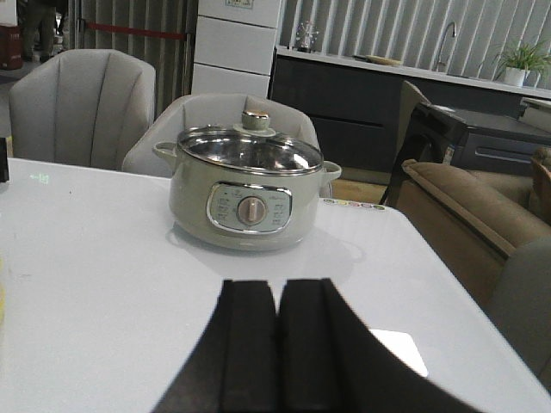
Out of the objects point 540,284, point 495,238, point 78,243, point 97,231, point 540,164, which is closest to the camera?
point 78,243

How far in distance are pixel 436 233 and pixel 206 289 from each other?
3.686 feet

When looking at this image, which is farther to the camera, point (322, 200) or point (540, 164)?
point (540, 164)

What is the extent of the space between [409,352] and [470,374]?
0.07m

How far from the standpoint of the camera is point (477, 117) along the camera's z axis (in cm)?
200.5

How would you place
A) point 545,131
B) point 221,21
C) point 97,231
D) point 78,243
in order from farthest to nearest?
point 221,21, point 545,131, point 97,231, point 78,243

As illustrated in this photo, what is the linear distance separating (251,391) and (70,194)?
2.493ft

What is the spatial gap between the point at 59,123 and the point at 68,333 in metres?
1.21

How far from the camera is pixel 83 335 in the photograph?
442 mm

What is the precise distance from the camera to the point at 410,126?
90.60 inches

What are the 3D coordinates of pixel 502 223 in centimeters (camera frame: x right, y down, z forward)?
(64.3, 7.5, 119.7)

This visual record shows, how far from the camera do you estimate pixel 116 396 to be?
38.0 cm

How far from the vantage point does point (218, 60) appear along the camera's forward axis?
3106 mm

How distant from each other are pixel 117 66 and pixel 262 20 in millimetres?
1779

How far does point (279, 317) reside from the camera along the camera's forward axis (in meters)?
0.10

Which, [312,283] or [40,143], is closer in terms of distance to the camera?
[312,283]

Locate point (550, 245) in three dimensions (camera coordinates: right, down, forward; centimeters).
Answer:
(51.4, 9.1, 79.1)

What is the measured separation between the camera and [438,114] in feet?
6.62

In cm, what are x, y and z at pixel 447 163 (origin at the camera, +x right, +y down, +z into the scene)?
(75.0, -14.1, 183.2)

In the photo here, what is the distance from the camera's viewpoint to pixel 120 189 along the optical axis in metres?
0.80

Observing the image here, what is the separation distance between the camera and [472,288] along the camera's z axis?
1.24 m

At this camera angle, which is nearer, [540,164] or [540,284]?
[540,284]

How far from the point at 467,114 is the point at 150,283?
6.459 feet
